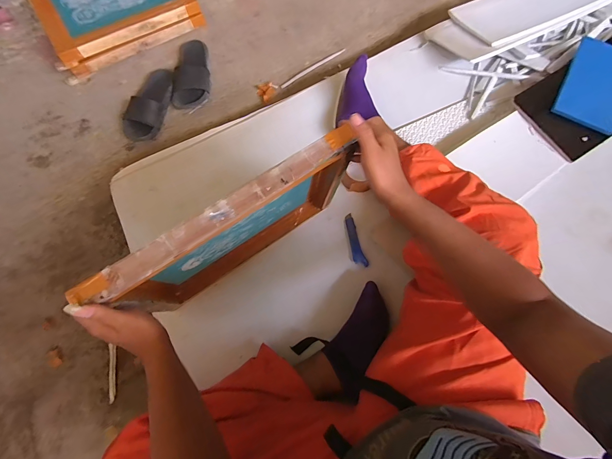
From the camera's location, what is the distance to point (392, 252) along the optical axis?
739mm

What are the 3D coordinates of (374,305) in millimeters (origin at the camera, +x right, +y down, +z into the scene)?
(145, 160, 657)

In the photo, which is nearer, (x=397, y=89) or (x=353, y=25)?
(x=397, y=89)

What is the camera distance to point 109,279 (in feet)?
1.310

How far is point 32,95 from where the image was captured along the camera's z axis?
0.972m

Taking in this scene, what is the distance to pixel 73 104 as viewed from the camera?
962 millimetres

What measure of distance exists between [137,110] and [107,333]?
2.418 feet

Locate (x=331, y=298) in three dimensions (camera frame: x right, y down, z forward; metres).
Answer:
(0.059, 0.163, 0.735)

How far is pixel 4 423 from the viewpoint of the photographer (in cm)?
67.1

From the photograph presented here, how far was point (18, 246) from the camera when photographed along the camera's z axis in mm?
862

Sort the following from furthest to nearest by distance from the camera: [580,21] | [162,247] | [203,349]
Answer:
[580,21]
[203,349]
[162,247]

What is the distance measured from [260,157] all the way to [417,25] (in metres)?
0.742

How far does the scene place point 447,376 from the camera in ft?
1.688

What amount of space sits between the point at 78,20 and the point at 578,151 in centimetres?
145.1

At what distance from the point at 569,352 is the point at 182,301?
26.30 inches

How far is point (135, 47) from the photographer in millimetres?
1016

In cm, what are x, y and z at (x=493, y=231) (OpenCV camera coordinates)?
(33.9, 0.4, 56.1)

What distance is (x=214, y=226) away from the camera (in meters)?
0.428

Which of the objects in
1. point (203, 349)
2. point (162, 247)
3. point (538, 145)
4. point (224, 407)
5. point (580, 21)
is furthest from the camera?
point (580, 21)

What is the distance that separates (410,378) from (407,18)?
3.719ft

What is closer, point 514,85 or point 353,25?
point 514,85

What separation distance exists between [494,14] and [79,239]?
1437 mm

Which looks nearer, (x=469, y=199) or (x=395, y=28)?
(x=469, y=199)
